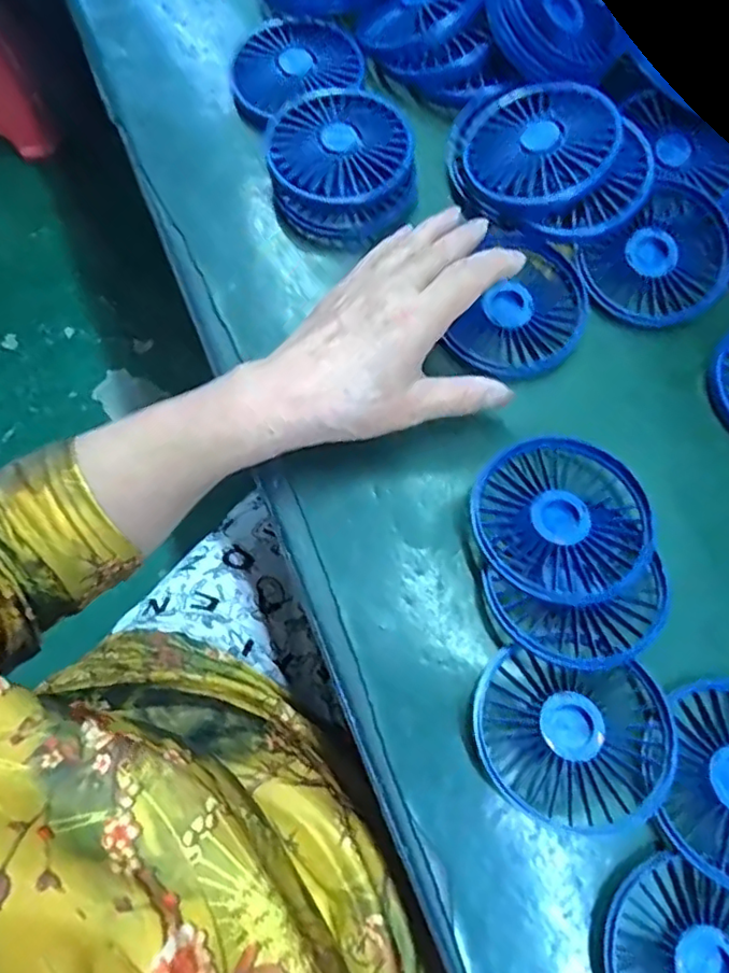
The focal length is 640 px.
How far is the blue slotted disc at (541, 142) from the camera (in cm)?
37.4
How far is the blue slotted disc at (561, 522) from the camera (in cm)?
32.4
